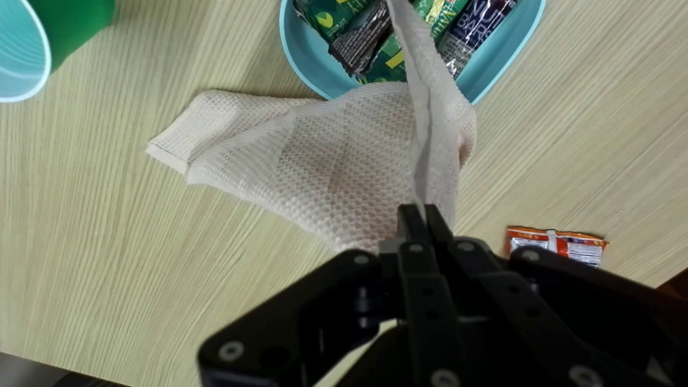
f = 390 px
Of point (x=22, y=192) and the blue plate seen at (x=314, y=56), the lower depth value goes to the blue plate seen at (x=314, y=56).
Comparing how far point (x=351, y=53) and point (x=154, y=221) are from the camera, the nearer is point (x=351, y=53).
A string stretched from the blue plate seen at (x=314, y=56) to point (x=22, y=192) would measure 15 in.
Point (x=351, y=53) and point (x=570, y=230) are 13 in apart.
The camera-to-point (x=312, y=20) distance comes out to 12 in.
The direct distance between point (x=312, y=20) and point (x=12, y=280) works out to 22 in.
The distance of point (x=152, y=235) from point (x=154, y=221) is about 1 in.
